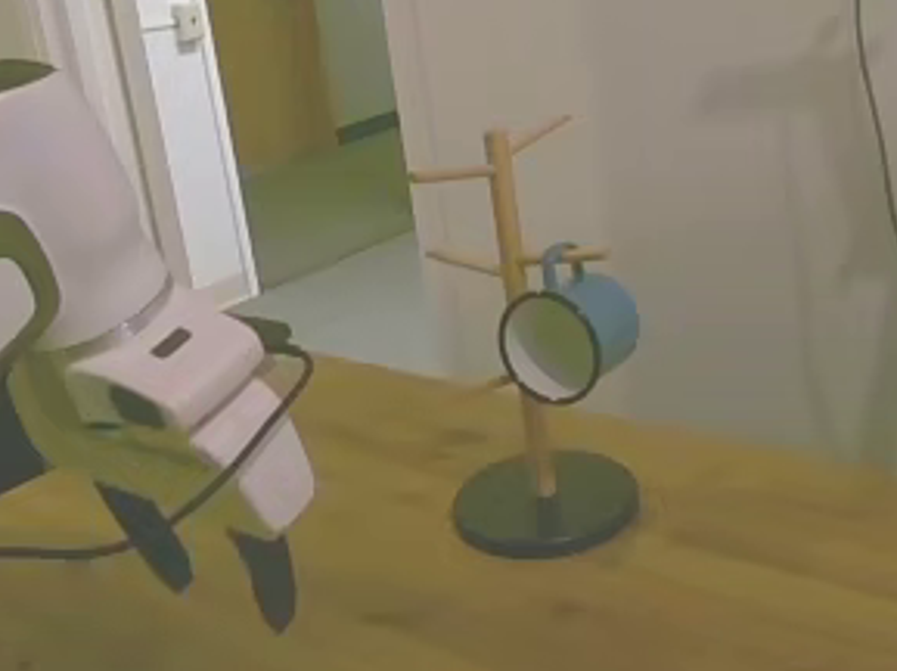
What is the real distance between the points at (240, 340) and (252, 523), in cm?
9.6
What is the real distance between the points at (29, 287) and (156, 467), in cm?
15.1
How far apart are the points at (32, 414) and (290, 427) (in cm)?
18.1
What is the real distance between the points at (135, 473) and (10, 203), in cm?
19.2
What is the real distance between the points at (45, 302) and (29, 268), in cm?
1.8
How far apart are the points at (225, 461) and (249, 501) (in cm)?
2.8
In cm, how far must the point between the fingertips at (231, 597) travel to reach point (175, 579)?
4.1
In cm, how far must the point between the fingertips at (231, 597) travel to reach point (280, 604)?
5.3
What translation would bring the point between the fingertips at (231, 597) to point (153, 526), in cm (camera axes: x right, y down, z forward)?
-4.6, -4.3, -0.2
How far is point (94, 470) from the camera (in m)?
0.693
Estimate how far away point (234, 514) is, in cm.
62.8
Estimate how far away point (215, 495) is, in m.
0.629
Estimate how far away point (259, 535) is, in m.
0.657
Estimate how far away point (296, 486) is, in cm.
61.9
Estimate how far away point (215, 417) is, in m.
0.597
